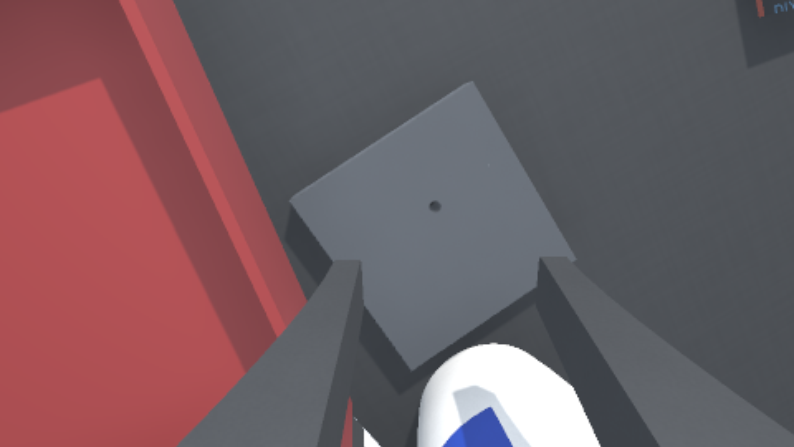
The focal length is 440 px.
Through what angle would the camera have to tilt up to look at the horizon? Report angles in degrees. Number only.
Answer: 75
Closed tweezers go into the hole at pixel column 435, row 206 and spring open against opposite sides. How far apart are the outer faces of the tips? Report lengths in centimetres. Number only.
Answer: 0.5
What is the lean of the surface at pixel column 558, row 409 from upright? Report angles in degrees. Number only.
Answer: 3
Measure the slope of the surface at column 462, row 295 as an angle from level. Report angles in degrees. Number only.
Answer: 0
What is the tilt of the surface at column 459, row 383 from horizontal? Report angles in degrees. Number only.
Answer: 82
